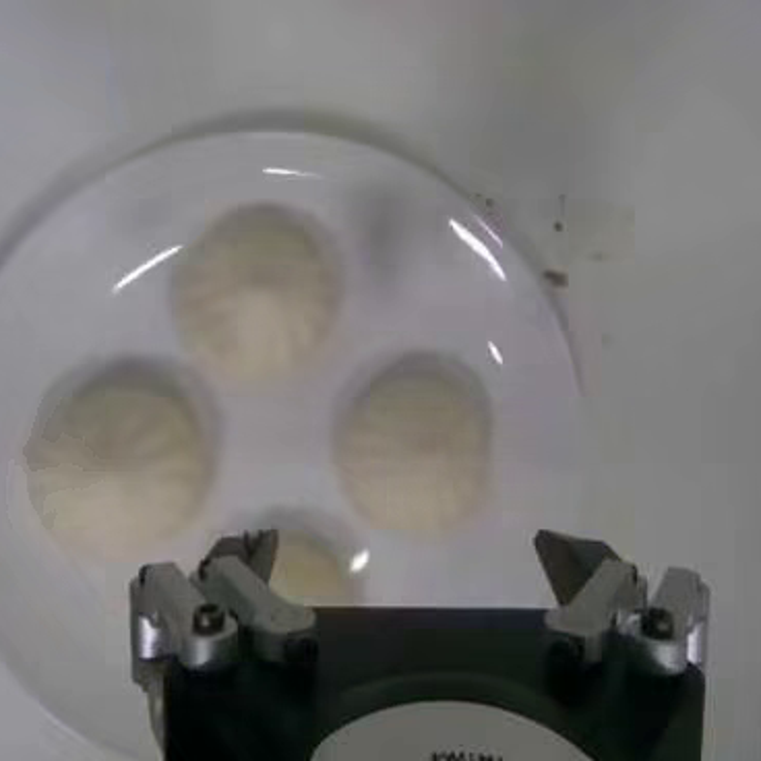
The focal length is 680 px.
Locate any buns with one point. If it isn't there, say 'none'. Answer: (257, 286)
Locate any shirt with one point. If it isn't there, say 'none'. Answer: none
